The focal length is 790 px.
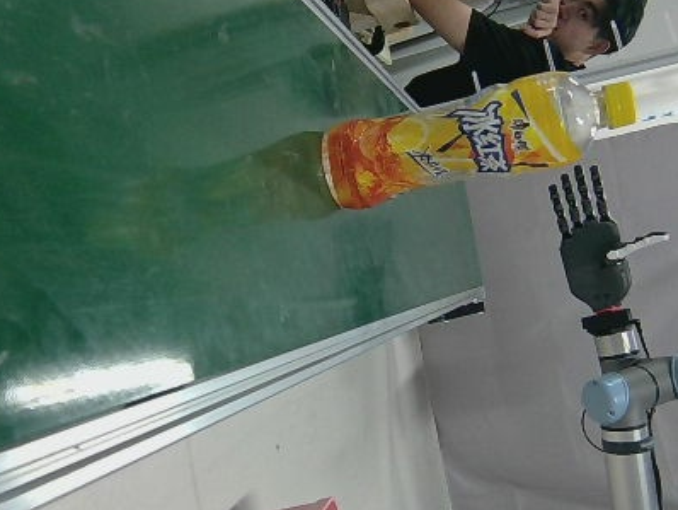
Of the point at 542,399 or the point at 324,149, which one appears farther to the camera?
the point at 542,399

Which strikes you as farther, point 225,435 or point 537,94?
point 225,435

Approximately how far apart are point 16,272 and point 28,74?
6.3 centimetres

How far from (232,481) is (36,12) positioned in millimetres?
606

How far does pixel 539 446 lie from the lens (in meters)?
1.708

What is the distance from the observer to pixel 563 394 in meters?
1.682

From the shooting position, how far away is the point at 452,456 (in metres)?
1.782

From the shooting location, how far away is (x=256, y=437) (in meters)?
0.846

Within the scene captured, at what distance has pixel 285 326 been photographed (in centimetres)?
41.5

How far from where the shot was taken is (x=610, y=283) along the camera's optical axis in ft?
4.470

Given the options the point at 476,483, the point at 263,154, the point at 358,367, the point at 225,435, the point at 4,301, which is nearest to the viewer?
the point at 4,301

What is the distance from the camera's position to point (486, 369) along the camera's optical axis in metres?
1.736

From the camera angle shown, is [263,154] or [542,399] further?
[542,399]

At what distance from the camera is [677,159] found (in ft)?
5.328

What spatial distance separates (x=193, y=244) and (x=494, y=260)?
56.77 inches

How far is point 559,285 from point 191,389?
4.822 feet

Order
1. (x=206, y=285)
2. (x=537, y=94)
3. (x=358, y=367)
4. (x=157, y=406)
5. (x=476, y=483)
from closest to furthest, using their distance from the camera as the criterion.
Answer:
(x=157, y=406) → (x=206, y=285) → (x=537, y=94) → (x=358, y=367) → (x=476, y=483)

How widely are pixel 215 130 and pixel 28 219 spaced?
158mm

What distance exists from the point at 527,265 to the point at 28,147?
1543 millimetres

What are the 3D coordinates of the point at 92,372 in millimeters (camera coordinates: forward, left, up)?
(243, 76, -36)

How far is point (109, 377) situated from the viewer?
252 mm

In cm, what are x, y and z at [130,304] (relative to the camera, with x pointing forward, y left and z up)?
(27.1, 7.1, -1.7)

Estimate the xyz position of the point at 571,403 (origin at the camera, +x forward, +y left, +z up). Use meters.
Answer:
(1.678, -0.502, -0.320)
